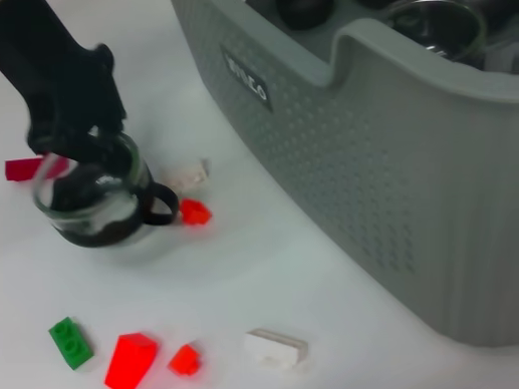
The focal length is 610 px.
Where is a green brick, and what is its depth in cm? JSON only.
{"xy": [71, 343], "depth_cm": 38.5}
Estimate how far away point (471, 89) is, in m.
0.17
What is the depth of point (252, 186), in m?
0.43
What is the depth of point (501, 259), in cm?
23.5
